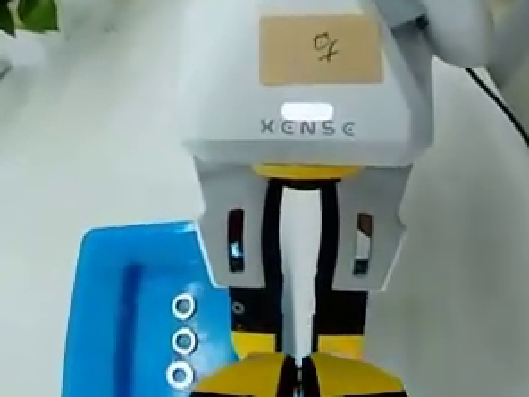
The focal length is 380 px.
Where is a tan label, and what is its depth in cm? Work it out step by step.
Position in the image: (306, 49)
Edge pixels: (259, 51), (381, 48)
Apparent size = √((381 - 259)² + (51 - 48)²) = 122 px
Real size ≈ 2.6 cm
Distance = focal length · real size / apparent size = 380 · 2.6 / 122 = 8.1 cm
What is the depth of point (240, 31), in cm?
7.7
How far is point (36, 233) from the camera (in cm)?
30.9
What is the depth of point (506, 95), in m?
0.355
